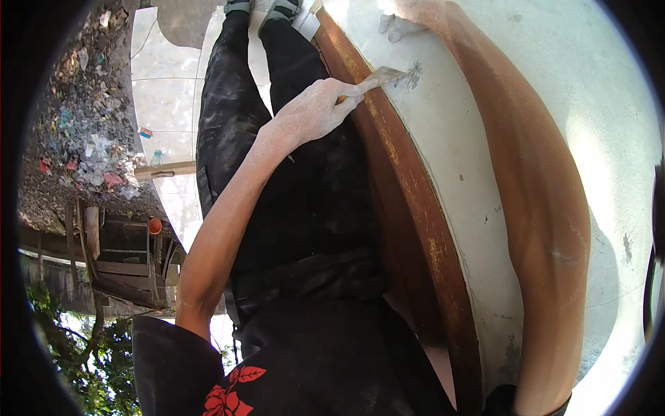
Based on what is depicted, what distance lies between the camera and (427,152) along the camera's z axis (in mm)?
251

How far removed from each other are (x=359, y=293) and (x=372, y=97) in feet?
1.057

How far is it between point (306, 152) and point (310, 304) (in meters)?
0.237

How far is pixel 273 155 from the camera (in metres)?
0.220

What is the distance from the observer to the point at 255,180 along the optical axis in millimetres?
217

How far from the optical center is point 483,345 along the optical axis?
0.174m

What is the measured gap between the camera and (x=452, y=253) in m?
0.225

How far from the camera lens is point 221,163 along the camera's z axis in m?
0.293

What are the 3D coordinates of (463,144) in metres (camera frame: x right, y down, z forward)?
(0.136, -0.078, 0.207)

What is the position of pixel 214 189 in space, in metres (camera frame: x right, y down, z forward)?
(-0.203, -0.037, 0.289)

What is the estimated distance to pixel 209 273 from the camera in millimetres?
203

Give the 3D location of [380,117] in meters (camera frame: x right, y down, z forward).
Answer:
(0.058, -0.152, 0.315)

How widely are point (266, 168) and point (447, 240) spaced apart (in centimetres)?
22.4

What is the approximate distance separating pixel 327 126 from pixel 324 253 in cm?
18.2

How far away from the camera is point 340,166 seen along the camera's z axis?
36.6 cm

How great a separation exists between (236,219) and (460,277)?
0.869 feet

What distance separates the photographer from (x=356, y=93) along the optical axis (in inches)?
9.75
